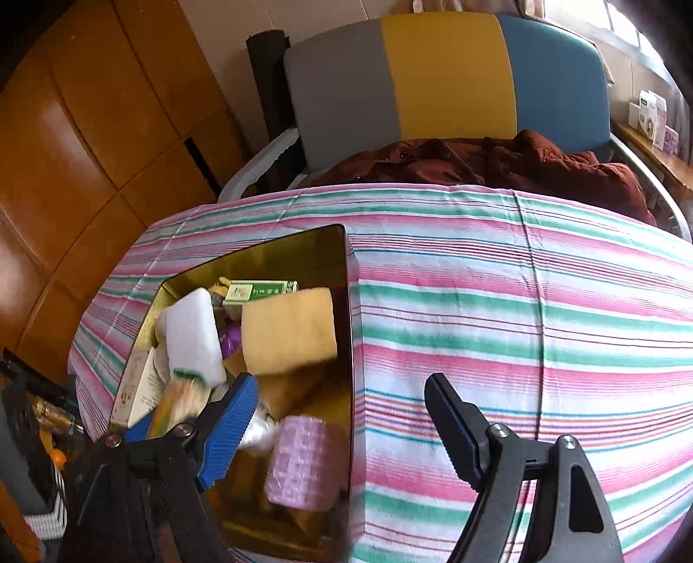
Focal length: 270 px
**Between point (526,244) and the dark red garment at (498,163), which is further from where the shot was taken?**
The dark red garment at (498,163).

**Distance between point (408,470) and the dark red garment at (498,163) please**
666 millimeters.

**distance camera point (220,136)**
1035 millimeters.

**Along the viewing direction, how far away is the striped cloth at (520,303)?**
207 millimeters.

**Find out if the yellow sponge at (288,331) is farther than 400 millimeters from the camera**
No.

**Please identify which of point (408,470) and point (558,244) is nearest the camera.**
Point (408,470).

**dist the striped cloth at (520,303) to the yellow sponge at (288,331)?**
206 millimeters.

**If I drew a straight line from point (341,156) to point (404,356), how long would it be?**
861 millimeters.

